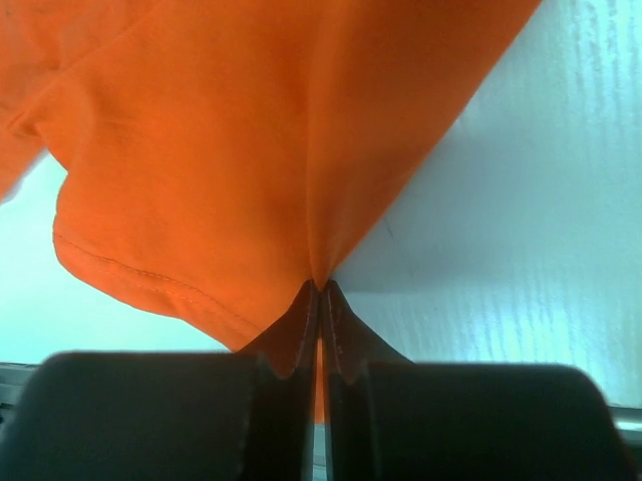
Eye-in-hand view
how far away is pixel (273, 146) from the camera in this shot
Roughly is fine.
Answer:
0.13 meters
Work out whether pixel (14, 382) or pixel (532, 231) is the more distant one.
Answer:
Pixel (14, 382)
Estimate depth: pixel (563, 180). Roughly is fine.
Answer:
0.11 meters
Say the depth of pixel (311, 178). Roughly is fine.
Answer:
0.13 meters
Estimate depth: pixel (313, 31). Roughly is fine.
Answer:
0.11 meters
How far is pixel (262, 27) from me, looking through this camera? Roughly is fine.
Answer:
0.12 meters
